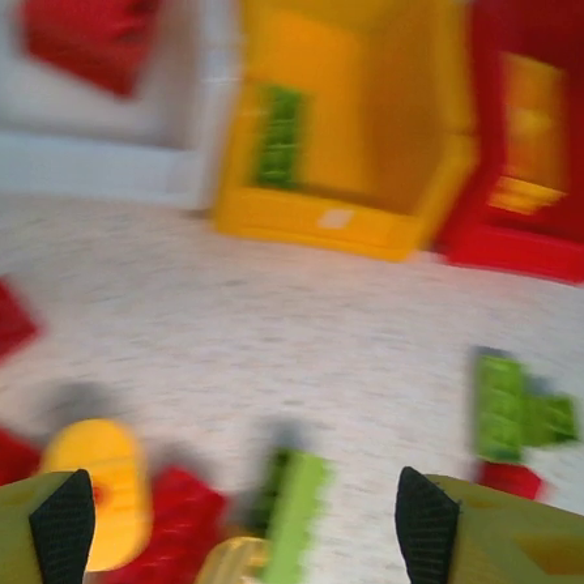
Which object has the larger distance to the gripper's fingertips, the green brick at 292,518 or the red brick at 89,39?
1) the red brick 2) the green brick
Answer: 1
So in this frame, is the gripper off to the right or the left of the white bin at 71,163?
1) left 2) right
Answer: 2
